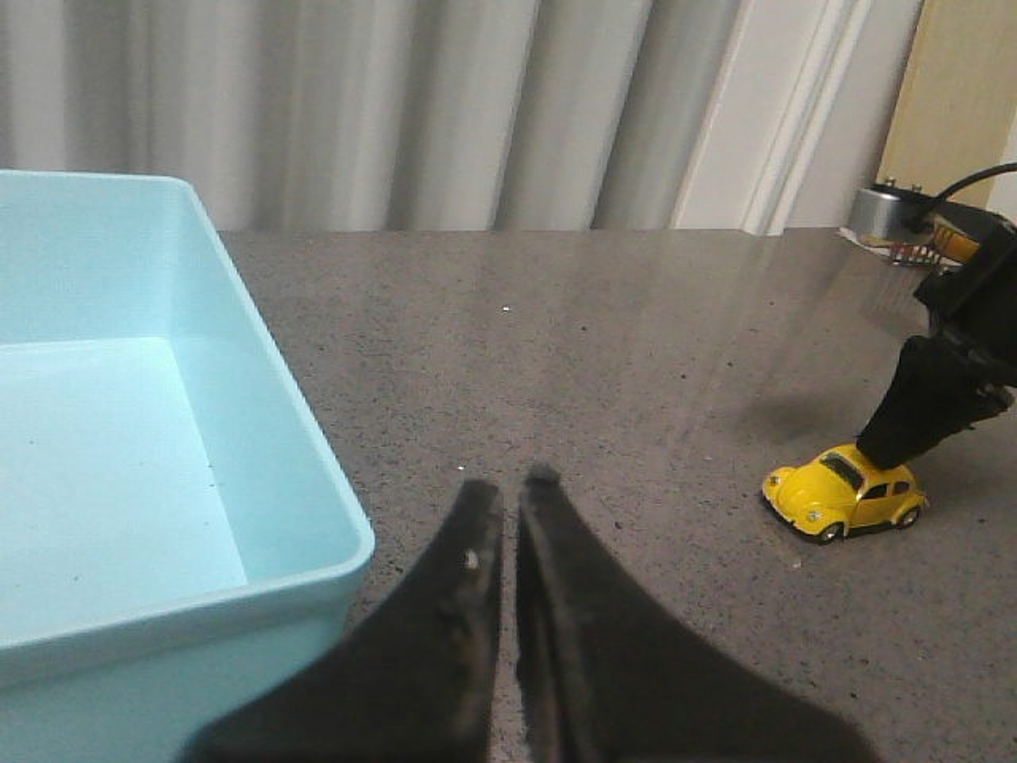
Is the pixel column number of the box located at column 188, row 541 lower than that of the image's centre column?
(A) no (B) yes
(B)
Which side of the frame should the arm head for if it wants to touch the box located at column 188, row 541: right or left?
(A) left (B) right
(A)
